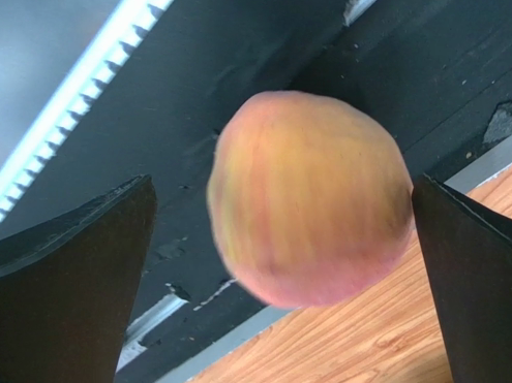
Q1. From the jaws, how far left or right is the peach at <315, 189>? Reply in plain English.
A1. The sideways correction needed to align the end effector with the peach at <315, 189> is 0.010 metres to the right.

